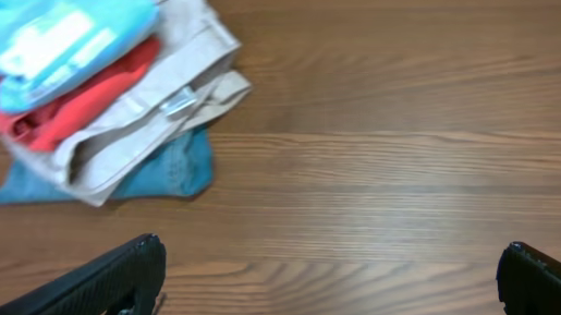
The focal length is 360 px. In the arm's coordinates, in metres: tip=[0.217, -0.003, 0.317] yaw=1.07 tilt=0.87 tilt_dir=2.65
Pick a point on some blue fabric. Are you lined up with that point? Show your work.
Blue fabric: at (174, 172)
Spot straight below the gripper: (334, 279)
Gap right in the picture ≈ -0.186 m
Gap up in the picture ≈ 0.111 m
Picture right, in the arm's axes = (cos(yaw), sin(yaw)) = (cos(1.07), sin(1.07)) = (0.480, 0.877)
Picture up, in the arm's axes = (-sin(yaw), cos(yaw)) = (-0.877, 0.480)
Move = gap right × picture right + gap up × picture up = -0.186 × (0.480, 0.877) + 0.111 × (-0.877, 0.480) = (-0.187, -0.110) m
Target = tip + move = (0.217, -0.003) + (-0.187, -0.110) = (0.030, -0.113) m
Distance to move = √((-0.187)² + (-0.110)²) = 0.217 m
Lined up (within 0.02 m)? 0.217 ≥ 0.02, so no
